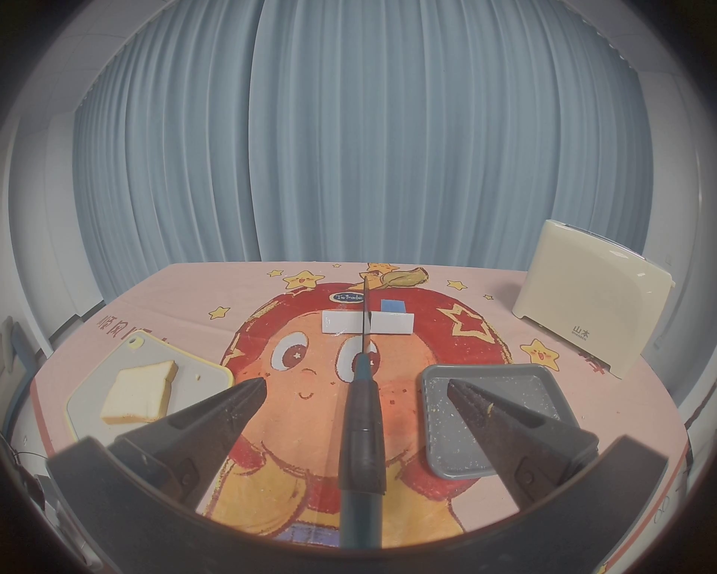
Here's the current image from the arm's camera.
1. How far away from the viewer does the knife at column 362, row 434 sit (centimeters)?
9 cm, roughly.
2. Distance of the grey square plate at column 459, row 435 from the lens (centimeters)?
Depth: 12 cm.
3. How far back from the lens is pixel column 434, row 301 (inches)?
Roughly 12 in from the viewpoint.
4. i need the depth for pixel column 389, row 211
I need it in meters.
0.87 m, roughly.
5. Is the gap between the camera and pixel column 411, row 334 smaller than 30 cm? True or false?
True.
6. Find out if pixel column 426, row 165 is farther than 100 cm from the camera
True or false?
False.
